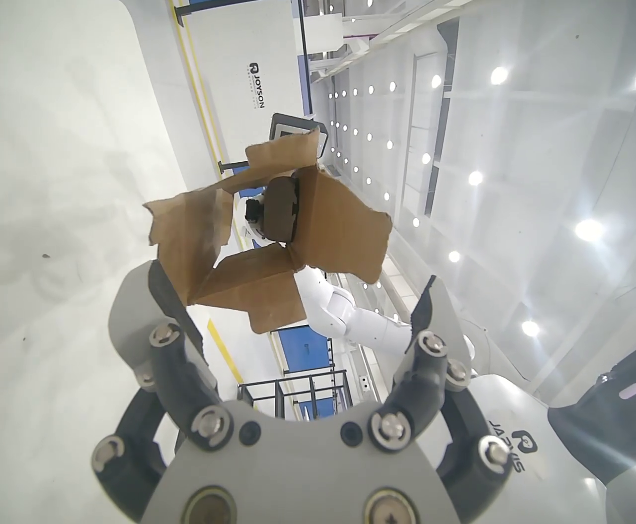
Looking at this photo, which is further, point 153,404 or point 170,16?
point 170,16

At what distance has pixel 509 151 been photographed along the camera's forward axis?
3489mm

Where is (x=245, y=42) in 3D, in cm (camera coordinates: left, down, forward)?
(53.5, -205.7, 207.1)

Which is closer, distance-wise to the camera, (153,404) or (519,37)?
(153,404)

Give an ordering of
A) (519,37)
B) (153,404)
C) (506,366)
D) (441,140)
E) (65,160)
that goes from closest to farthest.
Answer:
(153,404), (65,160), (519,37), (506,366), (441,140)

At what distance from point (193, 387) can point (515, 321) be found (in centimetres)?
530.0

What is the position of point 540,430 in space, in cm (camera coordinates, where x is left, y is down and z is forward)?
(-35.8, 24.9, 32.3)

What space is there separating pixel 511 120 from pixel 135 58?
4943 mm

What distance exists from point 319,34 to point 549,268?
578.4 cm

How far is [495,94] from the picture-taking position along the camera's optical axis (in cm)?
348.4

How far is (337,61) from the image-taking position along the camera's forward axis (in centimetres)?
589.3

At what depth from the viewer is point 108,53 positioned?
0.30 m

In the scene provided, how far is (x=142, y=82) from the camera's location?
378mm

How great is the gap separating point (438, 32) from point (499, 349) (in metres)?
5.98

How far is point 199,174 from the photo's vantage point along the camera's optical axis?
2167mm

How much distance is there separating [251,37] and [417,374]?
9.667ft

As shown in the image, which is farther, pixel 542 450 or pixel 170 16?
pixel 170 16

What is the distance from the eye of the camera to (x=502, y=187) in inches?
145.59

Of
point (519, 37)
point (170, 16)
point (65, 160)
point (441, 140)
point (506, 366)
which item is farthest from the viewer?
point (441, 140)

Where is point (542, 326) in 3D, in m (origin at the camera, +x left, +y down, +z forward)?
(-3.697, 0.928, 3.452)

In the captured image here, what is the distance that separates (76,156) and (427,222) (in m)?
6.07

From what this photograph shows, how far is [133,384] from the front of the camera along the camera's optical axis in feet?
0.92

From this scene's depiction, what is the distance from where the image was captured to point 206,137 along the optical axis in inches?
96.96
